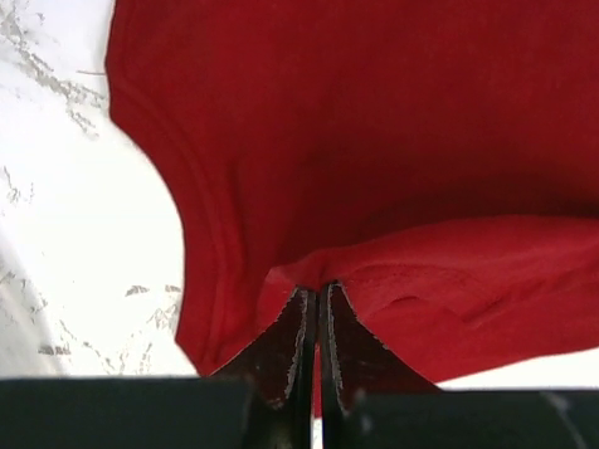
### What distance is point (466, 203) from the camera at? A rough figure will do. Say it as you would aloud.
Twenty-seven centimetres

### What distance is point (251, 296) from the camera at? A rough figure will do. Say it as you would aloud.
Twenty-eight centimetres

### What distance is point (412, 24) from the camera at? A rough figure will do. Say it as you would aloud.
Twenty-four centimetres

